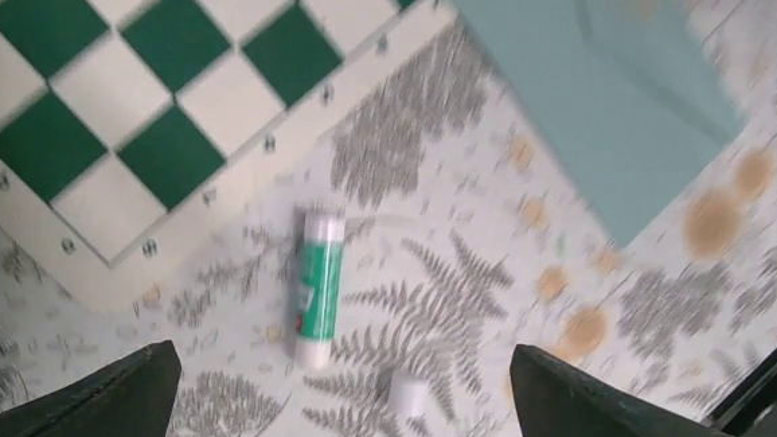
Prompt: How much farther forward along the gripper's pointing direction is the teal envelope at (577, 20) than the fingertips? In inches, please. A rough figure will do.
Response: approx. 9 in

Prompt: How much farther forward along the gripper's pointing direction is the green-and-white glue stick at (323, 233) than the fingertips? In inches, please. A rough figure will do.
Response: approx. 5 in

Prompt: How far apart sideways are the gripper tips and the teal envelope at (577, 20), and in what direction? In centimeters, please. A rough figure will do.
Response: right: 12 cm

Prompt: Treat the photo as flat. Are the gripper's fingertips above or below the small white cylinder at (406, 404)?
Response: above

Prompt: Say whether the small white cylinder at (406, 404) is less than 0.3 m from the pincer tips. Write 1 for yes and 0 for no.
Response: 1

